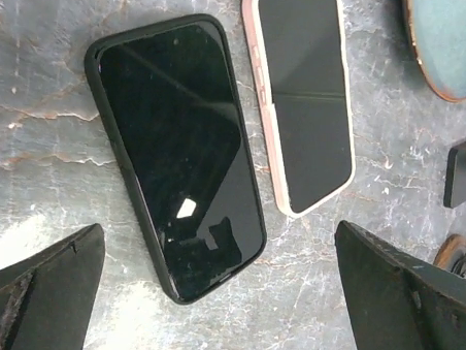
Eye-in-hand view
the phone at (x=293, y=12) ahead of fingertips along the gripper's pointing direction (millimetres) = 148
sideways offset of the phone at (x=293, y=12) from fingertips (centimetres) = right 4.3
